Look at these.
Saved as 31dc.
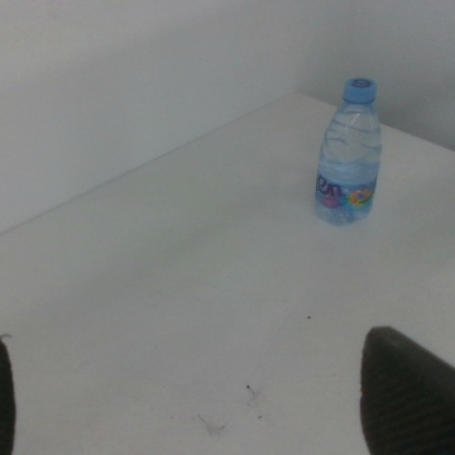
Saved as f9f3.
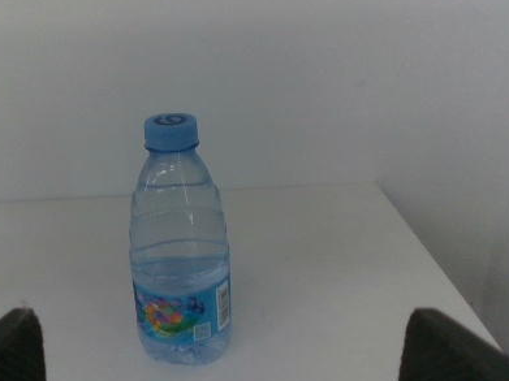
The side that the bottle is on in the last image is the left.
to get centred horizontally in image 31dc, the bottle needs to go left.
